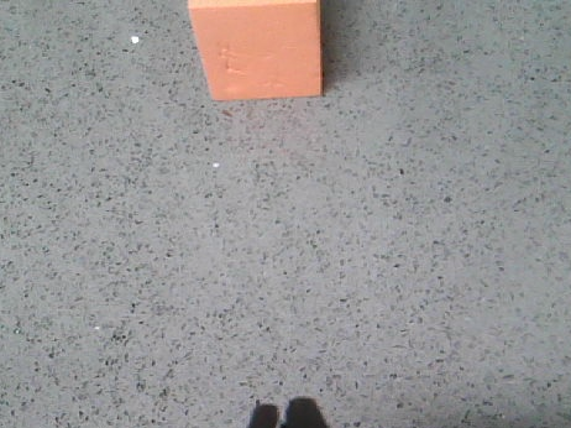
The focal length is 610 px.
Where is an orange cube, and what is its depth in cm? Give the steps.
Position in the image: (260, 52)
Opposite edges: (199, 50), (320, 50)
Apparent span = 320 - 199 = 121 px
Real span ≈ 6.0 cm
Distance from the camera = focal length * real span / apparent span = 610 * 6.0 / 121 = 30.2 cm
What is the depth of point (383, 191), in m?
0.30
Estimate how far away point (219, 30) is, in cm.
28.9
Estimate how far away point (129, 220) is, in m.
0.31
